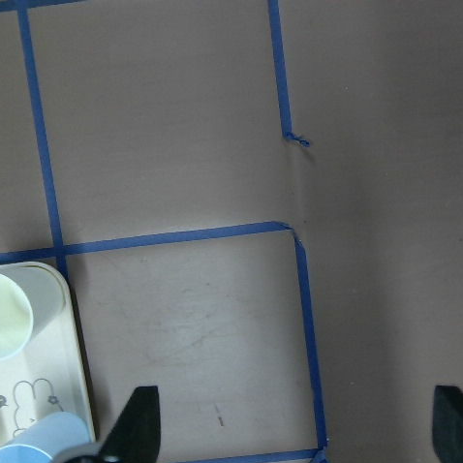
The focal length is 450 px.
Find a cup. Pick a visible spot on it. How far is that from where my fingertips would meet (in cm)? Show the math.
Where the fingertips would meet: pixel (300, 395), depth ≈ 16.0 cm
Cup: pixel (4, 305), depth ≈ 45.6 cm
Forward = object depth − fingertip depth = 45.6 − 16.0 = 29.6 cm
Right of the fingertips ≈ -27.8 cm
Down from the fingertips ≈ 1.5 cm
Straight-line distance = √(forward² + right² + down²) = √(29.6² + (-27.8)² + 1.5²) = 40.6 cm
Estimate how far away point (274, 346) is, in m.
0.46
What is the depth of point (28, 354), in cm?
46.1
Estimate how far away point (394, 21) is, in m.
0.43
